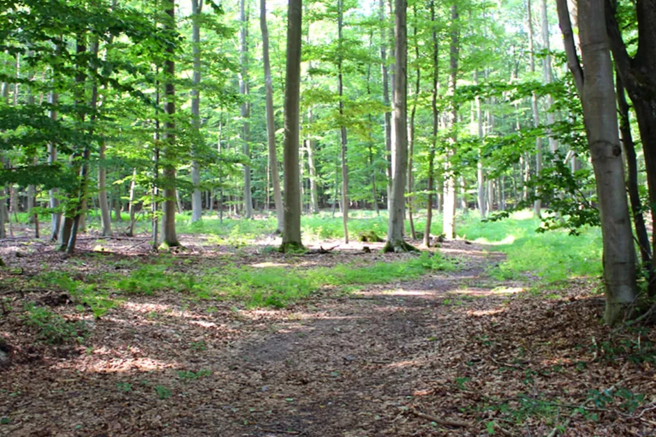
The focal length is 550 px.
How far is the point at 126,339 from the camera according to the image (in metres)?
7.00

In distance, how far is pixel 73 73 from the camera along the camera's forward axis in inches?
251

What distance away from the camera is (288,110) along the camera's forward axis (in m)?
15.4

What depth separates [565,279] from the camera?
10.8 meters

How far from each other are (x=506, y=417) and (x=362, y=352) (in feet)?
8.55

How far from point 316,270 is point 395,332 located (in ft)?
17.0

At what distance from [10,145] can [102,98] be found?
372 inches

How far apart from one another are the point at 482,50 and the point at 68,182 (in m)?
19.8

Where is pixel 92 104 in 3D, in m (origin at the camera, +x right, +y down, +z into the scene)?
(-5.60, -2.72, 13.03)

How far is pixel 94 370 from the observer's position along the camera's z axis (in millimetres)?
5933

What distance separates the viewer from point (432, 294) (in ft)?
35.2

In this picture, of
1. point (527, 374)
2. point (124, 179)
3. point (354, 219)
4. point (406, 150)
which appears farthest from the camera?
point (354, 219)

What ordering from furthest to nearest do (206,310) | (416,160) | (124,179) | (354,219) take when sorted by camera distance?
(354,219) > (416,160) > (124,179) > (206,310)

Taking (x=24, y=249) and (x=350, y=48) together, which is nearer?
(x=24, y=249)

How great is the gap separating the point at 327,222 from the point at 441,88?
872 centimetres

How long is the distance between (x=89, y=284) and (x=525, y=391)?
7530 millimetres

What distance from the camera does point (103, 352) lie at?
6.46m

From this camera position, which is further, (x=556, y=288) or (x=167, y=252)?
(x=167, y=252)

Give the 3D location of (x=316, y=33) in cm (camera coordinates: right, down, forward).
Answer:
(-69, -1134, 3376)

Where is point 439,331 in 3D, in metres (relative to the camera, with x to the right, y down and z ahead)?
(1.56, 1.58, 7.82)

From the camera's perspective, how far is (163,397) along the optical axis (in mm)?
5363

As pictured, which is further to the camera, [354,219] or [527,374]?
[354,219]

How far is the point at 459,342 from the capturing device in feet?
23.2
